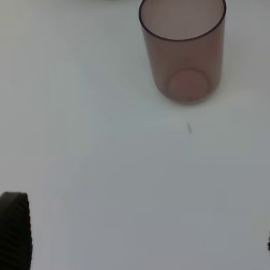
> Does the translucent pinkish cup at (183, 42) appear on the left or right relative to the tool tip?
right
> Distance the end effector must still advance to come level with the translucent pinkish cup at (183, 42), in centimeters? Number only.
21.3
